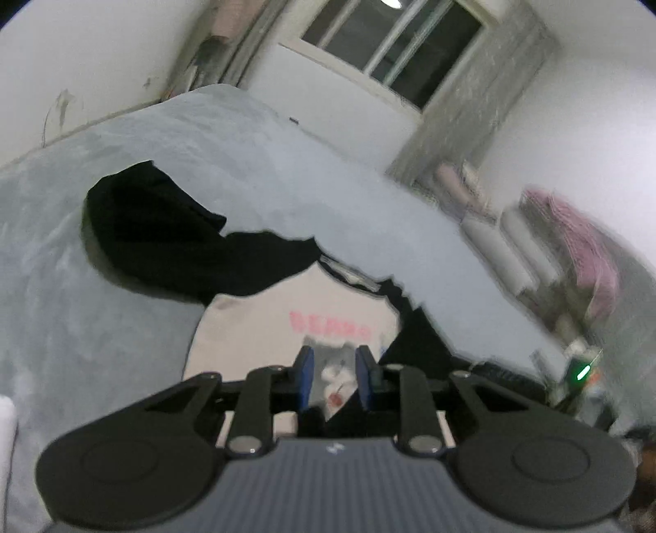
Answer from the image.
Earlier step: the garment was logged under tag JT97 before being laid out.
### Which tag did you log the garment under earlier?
I logged the garment under tag JT97.

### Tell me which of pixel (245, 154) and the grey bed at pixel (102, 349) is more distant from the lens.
pixel (245, 154)

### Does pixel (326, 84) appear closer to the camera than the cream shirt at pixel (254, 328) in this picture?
no

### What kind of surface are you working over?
I'm working over a bed with a grey cover.

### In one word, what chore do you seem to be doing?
Folding

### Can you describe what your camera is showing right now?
A cream top with black sleeves and pink lettering is spread out in front of my gripper, with a window, curtains and a pile of soft items in the background.

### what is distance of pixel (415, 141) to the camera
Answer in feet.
7.9 ft

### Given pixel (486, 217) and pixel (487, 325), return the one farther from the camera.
pixel (486, 217)

